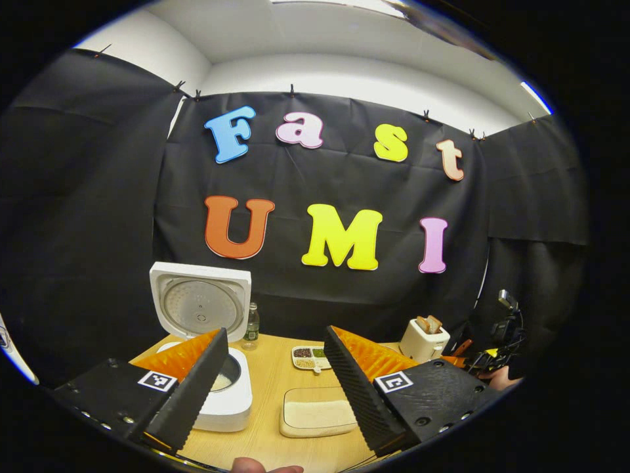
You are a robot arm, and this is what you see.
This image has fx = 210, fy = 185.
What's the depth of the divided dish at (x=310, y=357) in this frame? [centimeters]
approximately 59.9 centimeters

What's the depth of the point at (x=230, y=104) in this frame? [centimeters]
approximately 81.8 centimeters

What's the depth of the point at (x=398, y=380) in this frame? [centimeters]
approximately 6.6 centimeters

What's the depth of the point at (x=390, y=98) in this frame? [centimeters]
approximately 90.0 centimeters

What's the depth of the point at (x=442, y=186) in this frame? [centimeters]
approximately 86.3 centimeters

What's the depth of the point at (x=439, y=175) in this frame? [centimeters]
approximately 85.7 centimeters

